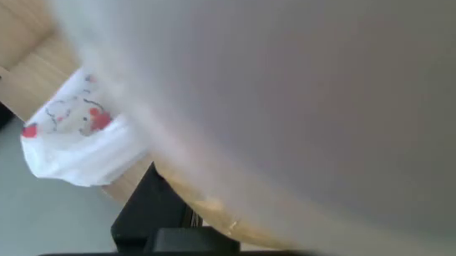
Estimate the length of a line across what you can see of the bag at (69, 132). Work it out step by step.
Real size ≈ 16.8 cm
Opposite edges: (46, 103), (108, 183)
Size in the image = √((108 - 46)² + (183 - 103)²) = 101 px
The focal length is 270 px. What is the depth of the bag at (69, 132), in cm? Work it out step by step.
Depth = focal length · real size / size in the image = 270 · 16.8 / 101 = 44.9 cm
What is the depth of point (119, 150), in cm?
44.4
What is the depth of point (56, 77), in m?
0.662
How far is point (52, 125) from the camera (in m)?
0.470
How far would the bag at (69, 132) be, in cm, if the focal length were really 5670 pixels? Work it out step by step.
Depth = focal length · real size / size in the image = 5670 · 16.8 / 101 = 943.1 cm
